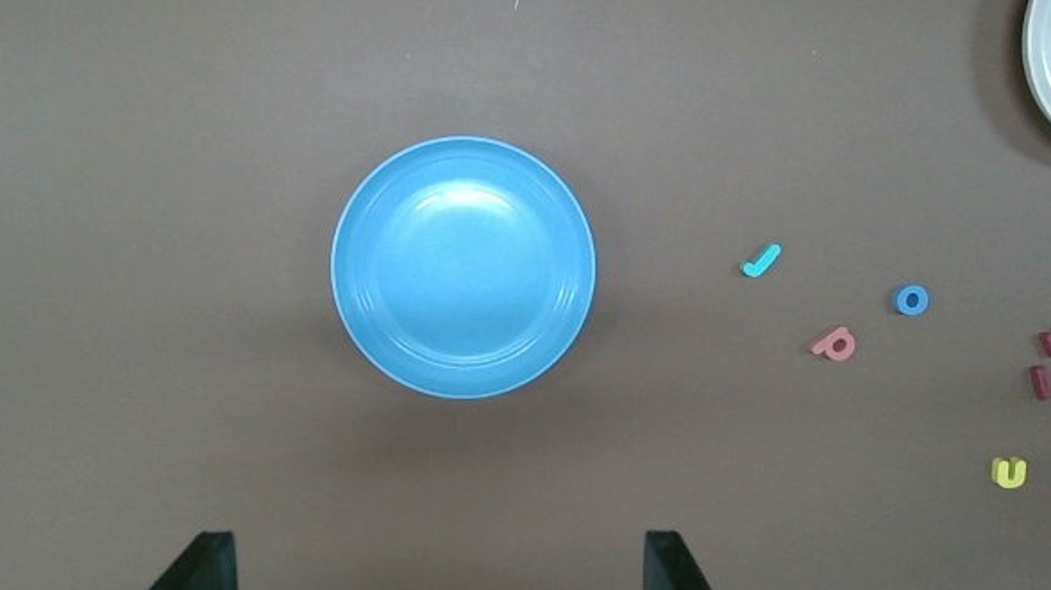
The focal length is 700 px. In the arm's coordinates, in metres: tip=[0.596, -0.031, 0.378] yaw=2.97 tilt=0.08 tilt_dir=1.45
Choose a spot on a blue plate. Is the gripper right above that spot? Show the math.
Blue plate: at (463, 260)
Spot straight below the gripper: (471, 284)
Gap right in the picture ≈ -0.006 m
Gap up in the picture ≈ 0.019 m
Picture right, in the arm's axes = (cos(yaw), sin(yaw)) = (cos(2.97), sin(2.97)) = (-0.985, 0.171)
Picture up, in the arm's axes = (-sin(yaw), cos(yaw)) = (-0.171, -0.985)
Move = gap right × picture right + gap up × picture up = -0.006 × (-0.985, 0.171) + 0.019 × (-0.171, -0.985) = (0.003, -0.020) m
New position = tip + move = (0.596, -0.031) + (0.003, -0.020) = (0.599, -0.051) m
Distance to move = √(0.003² + (-0.020)²) = 0.02022 m
Lined up (within 0.02 m)? 0.02022 ≥ 0.02, so no
